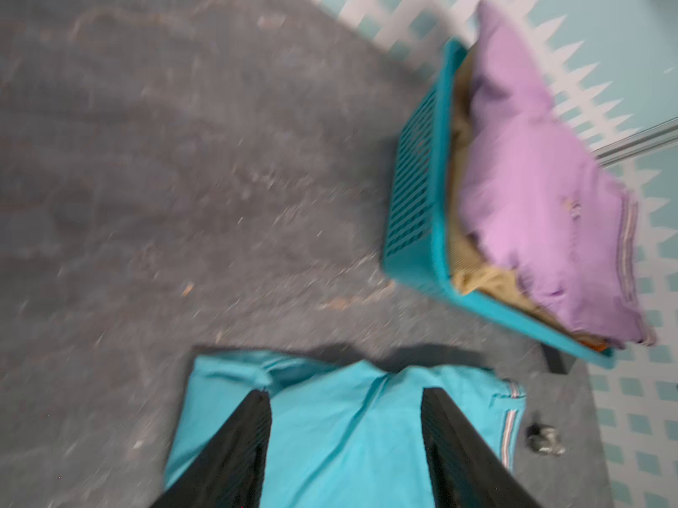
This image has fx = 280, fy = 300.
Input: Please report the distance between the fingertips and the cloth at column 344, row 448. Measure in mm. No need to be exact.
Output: 151 millimeters
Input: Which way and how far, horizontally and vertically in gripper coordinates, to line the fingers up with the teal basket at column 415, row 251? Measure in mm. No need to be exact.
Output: right 65 millimeters, down 27 millimeters
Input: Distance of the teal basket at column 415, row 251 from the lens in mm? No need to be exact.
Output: 249 millimeters
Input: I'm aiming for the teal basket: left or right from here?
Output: right
